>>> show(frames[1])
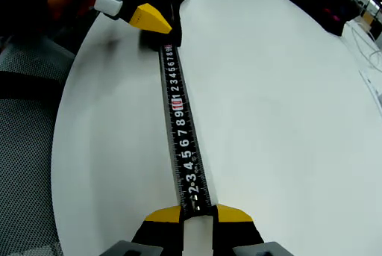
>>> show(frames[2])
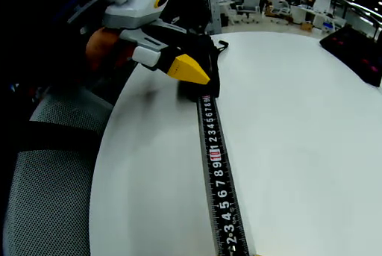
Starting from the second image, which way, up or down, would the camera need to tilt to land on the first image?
Down
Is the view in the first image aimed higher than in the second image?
No
